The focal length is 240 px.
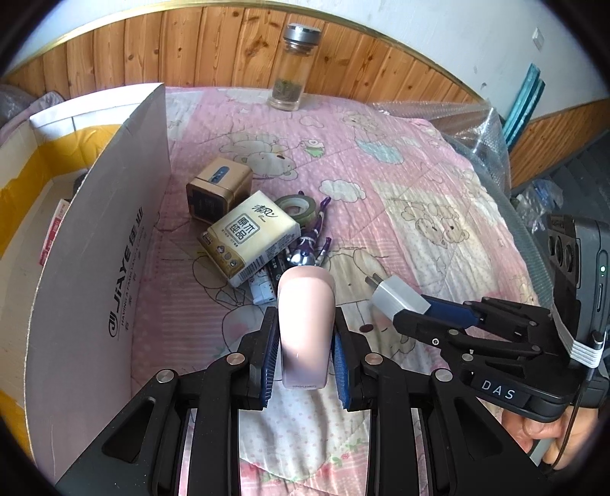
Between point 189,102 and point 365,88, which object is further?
point 365,88

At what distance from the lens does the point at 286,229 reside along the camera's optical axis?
0.192 meters

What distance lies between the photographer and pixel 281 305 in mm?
94

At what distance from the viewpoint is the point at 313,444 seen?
5.40 inches

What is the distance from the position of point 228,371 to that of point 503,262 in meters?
0.505

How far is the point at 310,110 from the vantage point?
17.29 inches

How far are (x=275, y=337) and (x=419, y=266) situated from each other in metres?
0.232

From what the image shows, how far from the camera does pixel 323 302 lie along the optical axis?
9.2 centimetres

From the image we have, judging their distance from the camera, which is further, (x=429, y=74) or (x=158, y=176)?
(x=429, y=74)

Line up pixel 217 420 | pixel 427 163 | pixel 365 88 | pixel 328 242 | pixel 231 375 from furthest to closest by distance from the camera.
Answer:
pixel 365 88 > pixel 427 163 > pixel 328 242 > pixel 231 375 > pixel 217 420

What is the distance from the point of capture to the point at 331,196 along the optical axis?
292 mm

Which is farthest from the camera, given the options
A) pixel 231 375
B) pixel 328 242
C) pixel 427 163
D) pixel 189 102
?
pixel 427 163

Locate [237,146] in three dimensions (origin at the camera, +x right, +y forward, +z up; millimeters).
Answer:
(-93, 304, 152)

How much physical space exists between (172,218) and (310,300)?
0.633 feet

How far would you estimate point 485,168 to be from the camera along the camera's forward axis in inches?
25.11

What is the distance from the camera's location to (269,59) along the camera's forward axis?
404mm

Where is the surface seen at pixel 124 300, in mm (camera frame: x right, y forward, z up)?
(-130, 134, -35)

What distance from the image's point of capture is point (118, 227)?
12.0 cm

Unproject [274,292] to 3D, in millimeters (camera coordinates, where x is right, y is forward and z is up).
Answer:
(-23, 193, -33)

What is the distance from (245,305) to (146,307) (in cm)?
8.8

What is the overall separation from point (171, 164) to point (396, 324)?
30.7 cm

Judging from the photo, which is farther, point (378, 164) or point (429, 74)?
point (429, 74)

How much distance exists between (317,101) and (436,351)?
0.547 m
